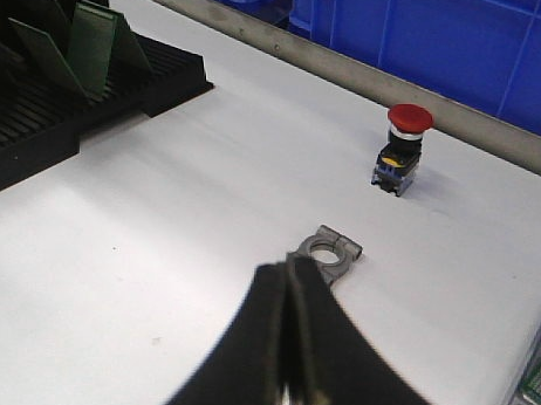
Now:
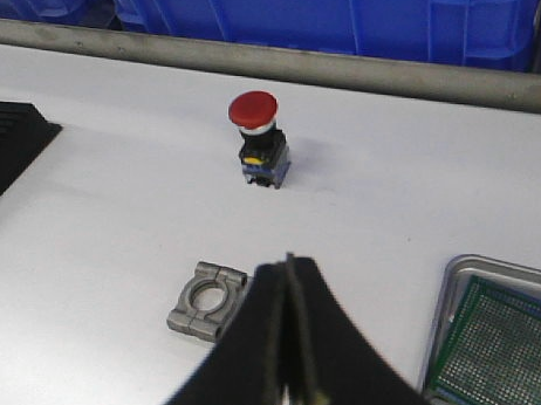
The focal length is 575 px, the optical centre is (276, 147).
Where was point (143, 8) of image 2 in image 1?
[317, 19]
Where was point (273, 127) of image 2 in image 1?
[420, 139]
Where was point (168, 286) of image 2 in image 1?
[288, 235]
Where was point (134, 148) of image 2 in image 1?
[273, 123]
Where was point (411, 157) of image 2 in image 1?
[524, 216]
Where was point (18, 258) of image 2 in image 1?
[159, 168]
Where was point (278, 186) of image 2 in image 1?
[398, 195]
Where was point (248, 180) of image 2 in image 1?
[373, 181]
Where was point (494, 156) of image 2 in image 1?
out of view
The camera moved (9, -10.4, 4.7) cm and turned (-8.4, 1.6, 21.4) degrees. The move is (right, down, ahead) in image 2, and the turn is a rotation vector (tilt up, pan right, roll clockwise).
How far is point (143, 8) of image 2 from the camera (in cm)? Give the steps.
Match in image 1: (317, 19)
Lens distortion: small
Corrected for the turn = (317, 19) rotated by (8.4, -1.6, -21.4) degrees = (235, -75)
Parallax in x = 235 − 143 = 92 px
Pixels from centre = 235 − 276 = -41 px
Depth = (focal length × move right − pixels from centre × move ahead) ÷ parallax = (575 × 9 − (-41) × 4.7) ÷ 92 = (5175 − (-192.7)) ÷ 92 = 5367.7 ÷ 92 = 58.3 cm
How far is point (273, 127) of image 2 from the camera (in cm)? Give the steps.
Match in image 1: (420, 139)
Lens distortion: small
Corrected for the turn = (420, 139) rotated by (8.4, -1.6, -21.4) degrees = (377, 6)
Parallax in y = 6 − 127 = -121 px
Pixels from centre = 6 − 147 = -141 px
Depth = (focal length × move down − pixels from centre × move ahead) ÷ parallax = (575 × (-10.4) − (-141) × 4.7) ÷ (-121) = (-5980 − (-662.7)) ÷ (-121) = -5317.3 ÷ (-121) = 43.9 cm
